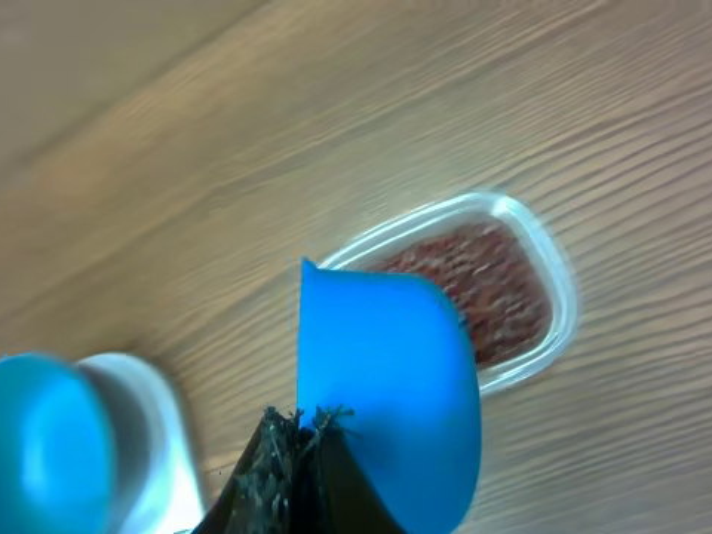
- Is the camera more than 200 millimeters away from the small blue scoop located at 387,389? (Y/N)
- N
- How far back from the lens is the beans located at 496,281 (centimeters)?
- 32 centimeters.
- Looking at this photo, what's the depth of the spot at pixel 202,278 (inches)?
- Depth: 17 inches.
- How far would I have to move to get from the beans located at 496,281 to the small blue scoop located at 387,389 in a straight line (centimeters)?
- They're about 23 centimeters apart.
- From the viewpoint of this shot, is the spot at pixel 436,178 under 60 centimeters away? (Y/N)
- Y
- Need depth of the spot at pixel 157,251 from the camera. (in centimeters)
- 44 centimeters.
